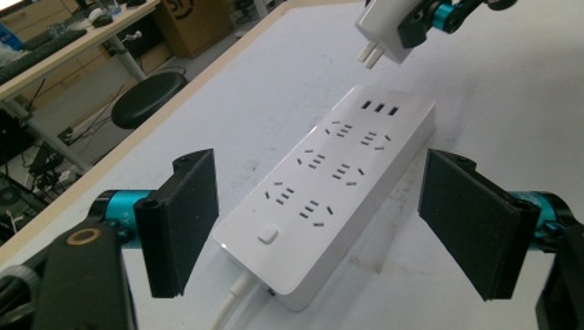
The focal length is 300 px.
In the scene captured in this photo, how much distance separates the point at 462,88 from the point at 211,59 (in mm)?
2313

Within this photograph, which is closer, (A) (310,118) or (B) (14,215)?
(A) (310,118)

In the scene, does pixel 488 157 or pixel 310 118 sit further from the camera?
pixel 310 118

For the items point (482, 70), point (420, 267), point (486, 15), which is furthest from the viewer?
point (486, 15)

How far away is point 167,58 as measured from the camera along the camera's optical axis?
8.437 feet

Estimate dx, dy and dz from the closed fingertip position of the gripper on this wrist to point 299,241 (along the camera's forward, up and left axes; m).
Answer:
(0.094, -0.046, 0.005)

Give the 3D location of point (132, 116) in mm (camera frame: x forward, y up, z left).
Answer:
(1046, 173, 560)

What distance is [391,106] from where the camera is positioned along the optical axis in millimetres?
278

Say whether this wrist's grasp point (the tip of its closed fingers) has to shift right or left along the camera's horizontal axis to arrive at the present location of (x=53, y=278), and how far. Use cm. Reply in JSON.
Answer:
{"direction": "left", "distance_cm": 5.1}

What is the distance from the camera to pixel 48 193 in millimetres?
1575

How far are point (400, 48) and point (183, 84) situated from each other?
108.5cm

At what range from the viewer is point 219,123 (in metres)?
0.399

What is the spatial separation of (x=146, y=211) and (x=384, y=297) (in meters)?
0.174

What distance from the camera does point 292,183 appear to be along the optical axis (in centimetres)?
24.6

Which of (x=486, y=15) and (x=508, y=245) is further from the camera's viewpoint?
(x=486, y=15)

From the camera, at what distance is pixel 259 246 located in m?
0.213

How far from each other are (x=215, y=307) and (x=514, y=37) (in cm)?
42.7

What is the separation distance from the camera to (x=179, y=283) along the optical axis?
3.05 inches

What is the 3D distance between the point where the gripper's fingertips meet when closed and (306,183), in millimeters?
129

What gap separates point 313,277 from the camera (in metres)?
0.198

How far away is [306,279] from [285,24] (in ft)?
1.723

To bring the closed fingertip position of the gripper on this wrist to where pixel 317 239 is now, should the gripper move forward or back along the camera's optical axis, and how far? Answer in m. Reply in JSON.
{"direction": "forward", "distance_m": 0.091}

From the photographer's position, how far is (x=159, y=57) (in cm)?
251.5

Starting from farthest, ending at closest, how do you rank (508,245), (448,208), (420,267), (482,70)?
(482,70) → (420,267) → (448,208) → (508,245)

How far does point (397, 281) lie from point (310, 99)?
0.243m

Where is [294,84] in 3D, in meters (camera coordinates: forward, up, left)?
(0.414, 0.112, -0.002)

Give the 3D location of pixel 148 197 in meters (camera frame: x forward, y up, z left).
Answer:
(0.077, -0.008, 0.037)
